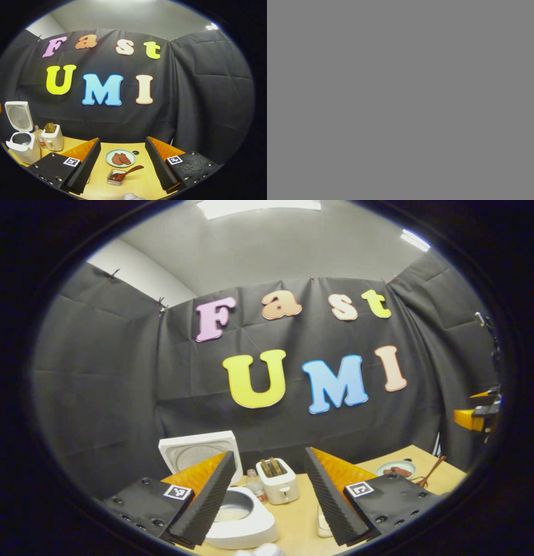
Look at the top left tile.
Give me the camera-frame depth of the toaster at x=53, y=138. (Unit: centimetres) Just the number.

33

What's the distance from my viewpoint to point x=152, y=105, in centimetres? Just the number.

84

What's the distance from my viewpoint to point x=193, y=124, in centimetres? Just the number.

61

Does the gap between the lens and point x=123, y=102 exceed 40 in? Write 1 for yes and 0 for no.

0

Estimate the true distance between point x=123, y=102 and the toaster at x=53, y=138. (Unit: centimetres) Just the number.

64

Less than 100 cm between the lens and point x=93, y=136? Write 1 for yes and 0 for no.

1

